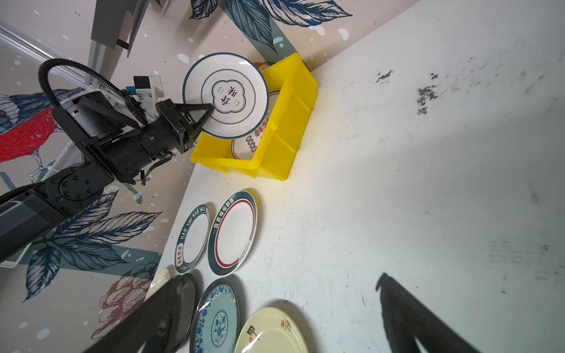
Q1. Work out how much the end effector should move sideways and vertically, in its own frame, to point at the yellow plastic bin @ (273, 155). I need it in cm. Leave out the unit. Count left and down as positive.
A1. (+1, +6)

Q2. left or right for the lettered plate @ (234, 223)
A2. left

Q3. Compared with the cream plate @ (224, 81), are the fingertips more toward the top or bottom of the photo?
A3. bottom

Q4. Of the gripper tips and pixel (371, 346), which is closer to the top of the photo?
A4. the gripper tips

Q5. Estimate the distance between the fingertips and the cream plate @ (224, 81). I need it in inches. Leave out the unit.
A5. 17

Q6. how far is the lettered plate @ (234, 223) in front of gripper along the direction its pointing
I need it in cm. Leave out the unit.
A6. 31

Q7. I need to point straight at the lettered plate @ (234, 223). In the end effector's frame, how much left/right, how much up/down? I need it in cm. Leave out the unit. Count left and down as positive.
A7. (+11, +23)

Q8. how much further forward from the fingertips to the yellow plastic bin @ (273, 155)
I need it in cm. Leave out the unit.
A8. 30

